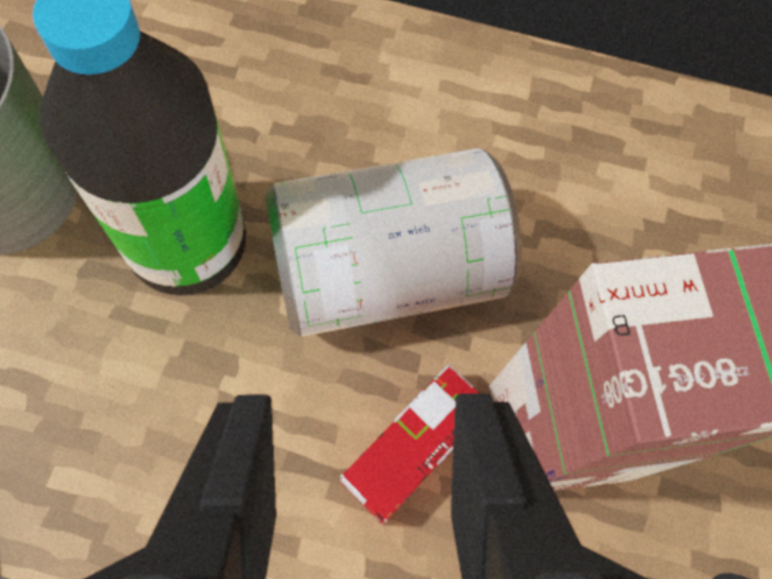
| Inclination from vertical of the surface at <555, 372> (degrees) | 0° |
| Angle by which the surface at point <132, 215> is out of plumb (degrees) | 0° |
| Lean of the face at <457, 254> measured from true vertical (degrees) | 50° |
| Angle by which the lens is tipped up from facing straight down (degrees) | 20° |
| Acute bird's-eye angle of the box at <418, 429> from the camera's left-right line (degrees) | 46° |
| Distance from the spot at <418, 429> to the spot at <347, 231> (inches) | 4 inches |
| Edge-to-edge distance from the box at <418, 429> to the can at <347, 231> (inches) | 1 inch |
